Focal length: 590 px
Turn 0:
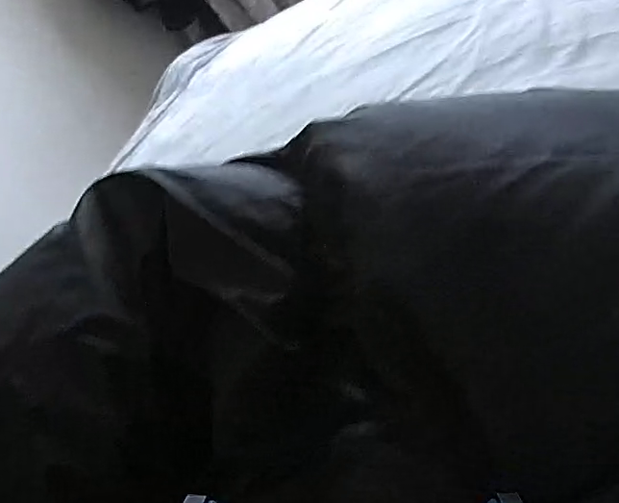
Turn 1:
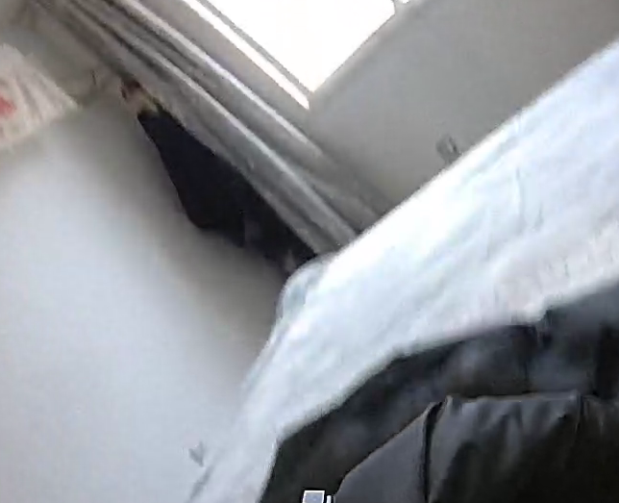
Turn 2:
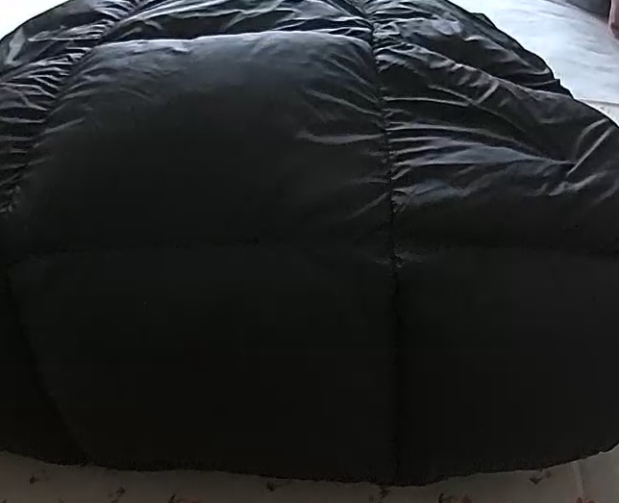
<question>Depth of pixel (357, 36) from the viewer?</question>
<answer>12.7 in</answer>
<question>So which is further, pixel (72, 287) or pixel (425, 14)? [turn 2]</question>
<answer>pixel (425, 14)</answer>
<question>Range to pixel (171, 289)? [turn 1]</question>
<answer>101.3 in</answer>
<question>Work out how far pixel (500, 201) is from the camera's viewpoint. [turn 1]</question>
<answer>49.4 in</answer>
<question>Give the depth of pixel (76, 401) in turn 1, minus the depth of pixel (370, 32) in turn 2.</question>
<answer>64.1 in</answer>
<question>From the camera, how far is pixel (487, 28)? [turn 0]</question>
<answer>26.2 in</answer>
